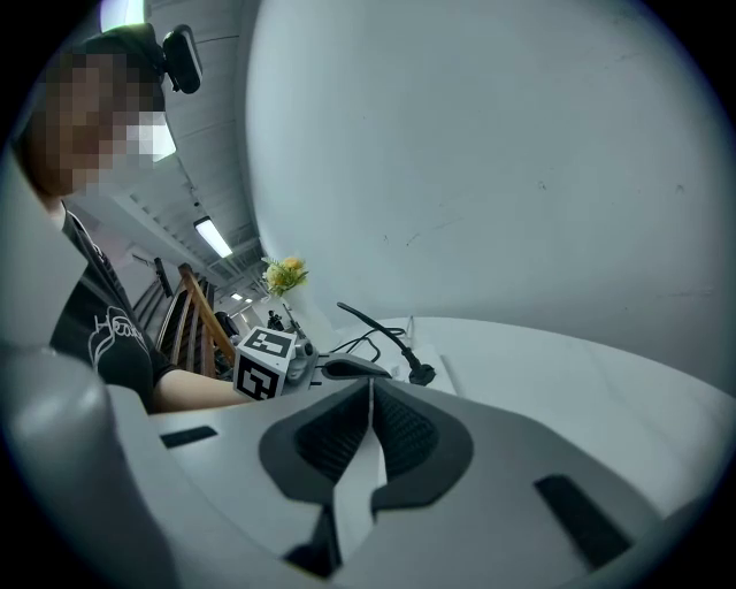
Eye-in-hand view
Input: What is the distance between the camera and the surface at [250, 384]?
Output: 170 millimeters.
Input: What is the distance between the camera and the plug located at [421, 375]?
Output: 206 millimeters.
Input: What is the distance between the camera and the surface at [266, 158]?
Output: 758 millimeters.
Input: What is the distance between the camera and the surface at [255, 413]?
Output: 54 millimeters.
